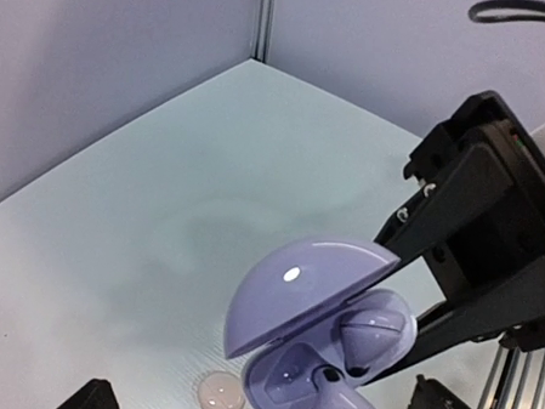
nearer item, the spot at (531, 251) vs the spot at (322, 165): the spot at (531, 251)
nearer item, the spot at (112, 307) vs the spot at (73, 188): the spot at (112, 307)
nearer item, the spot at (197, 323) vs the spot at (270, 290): the spot at (270, 290)
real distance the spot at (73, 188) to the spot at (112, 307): 0.22 metres
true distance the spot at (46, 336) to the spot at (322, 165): 0.49 metres
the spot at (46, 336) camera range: 0.42 metres
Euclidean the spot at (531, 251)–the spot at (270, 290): 0.10 metres
